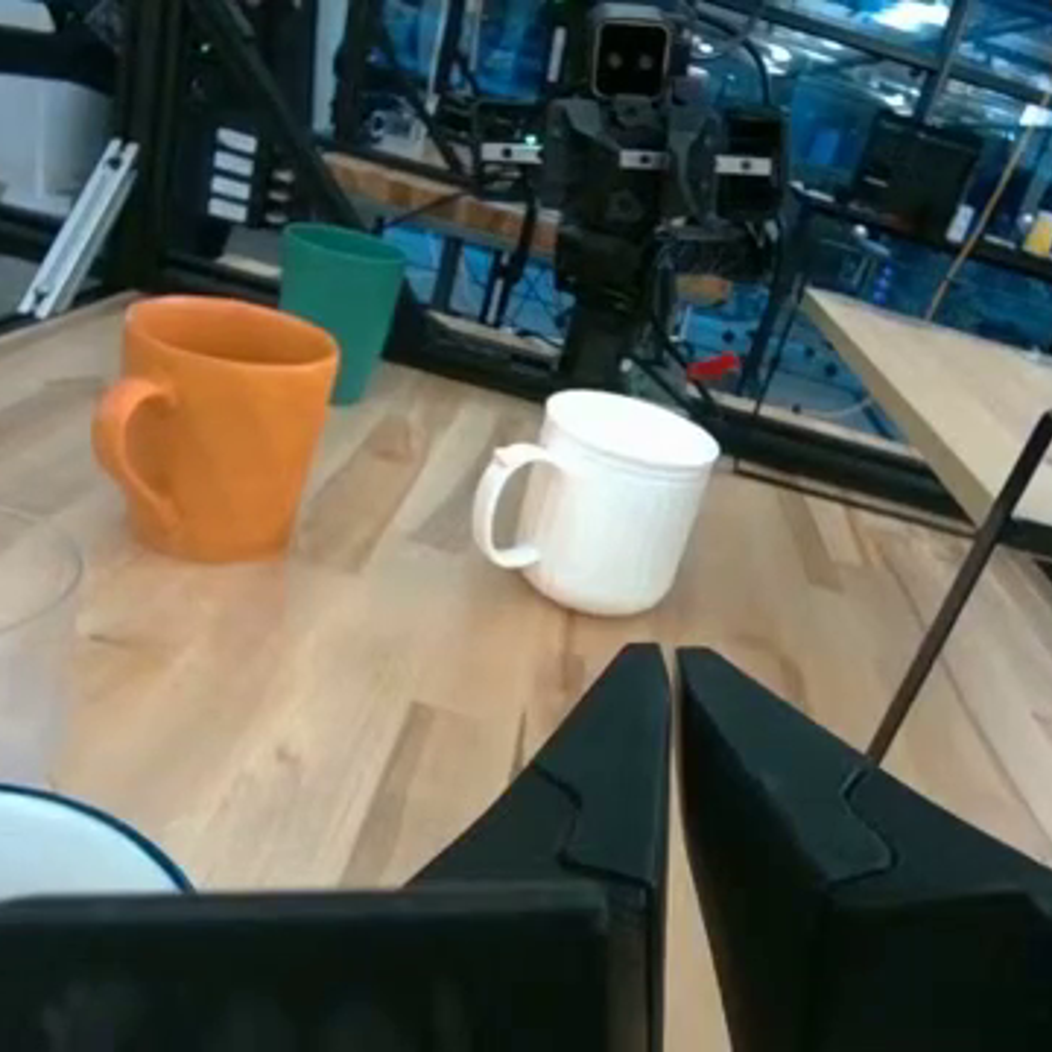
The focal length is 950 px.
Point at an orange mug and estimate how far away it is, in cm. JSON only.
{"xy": [211, 413], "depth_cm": 37.8}
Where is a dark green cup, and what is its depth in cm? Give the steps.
Pixel: (343, 267)
Opposite edges: (281, 305), (390, 326)
Apparent span = √((390 - 281)² + (326 - 305)²) = 111 px
True span ≈ 6.8 cm
Depth = focal length · true span / apparent span = 950 · 6.8 / 111 = 58.2 cm
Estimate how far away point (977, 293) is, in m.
4.34
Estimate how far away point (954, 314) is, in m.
4.37
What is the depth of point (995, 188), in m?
4.10
